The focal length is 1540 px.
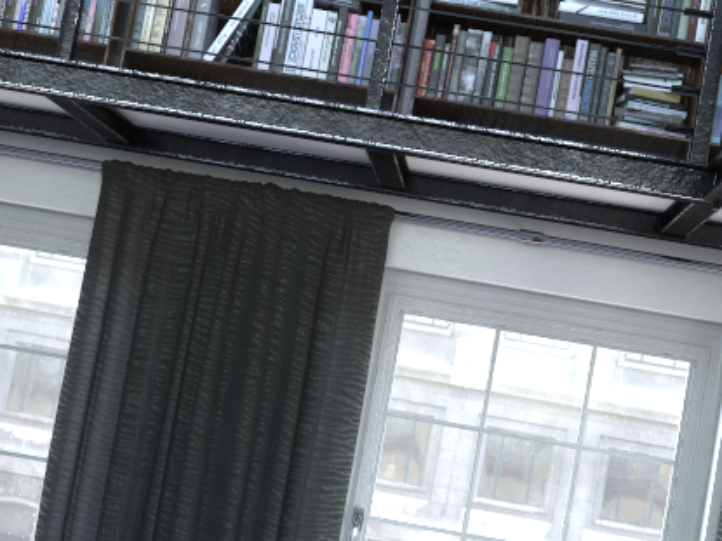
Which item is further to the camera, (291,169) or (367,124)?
(291,169)

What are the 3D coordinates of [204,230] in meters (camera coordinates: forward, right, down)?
(4.86, -0.49, -0.13)

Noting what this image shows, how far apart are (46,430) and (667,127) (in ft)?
7.65

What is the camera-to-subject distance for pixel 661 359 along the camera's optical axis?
498 cm

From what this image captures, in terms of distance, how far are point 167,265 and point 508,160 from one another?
1.35 meters

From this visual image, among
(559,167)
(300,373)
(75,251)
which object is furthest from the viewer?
(75,251)

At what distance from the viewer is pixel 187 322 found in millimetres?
4830

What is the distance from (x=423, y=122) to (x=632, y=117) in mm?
931

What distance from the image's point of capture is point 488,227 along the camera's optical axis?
190 inches

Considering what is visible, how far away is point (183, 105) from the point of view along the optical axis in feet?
13.4

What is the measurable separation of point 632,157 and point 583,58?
0.79m

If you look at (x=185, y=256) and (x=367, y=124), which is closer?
(x=367, y=124)

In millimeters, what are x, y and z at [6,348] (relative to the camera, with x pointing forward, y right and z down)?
(5123, -1171, 259)

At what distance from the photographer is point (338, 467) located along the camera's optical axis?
15.7 ft

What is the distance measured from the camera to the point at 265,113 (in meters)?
4.05

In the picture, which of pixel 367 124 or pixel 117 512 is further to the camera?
pixel 117 512

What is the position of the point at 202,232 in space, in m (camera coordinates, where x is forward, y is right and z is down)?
(4.86, -0.50, -0.12)

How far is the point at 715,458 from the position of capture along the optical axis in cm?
483

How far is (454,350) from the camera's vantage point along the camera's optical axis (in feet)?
16.5

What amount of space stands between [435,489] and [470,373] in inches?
15.6

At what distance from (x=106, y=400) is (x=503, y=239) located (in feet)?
4.43

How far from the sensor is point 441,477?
16.4 feet

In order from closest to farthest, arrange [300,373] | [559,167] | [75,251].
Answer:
1. [559,167]
2. [300,373]
3. [75,251]
